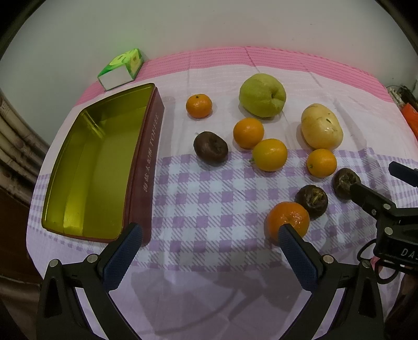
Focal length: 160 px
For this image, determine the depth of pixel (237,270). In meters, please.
Roughly 0.137 meters from the viewpoint.
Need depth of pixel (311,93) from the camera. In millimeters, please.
Approximately 239 millimeters.
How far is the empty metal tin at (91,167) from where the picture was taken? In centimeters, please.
21.4 centimeters from the camera.
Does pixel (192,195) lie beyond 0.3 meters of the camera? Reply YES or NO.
NO.
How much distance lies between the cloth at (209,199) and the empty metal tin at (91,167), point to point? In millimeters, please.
203 millimeters or so.
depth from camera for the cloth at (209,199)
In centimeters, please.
Looks like 17.3 centimeters.
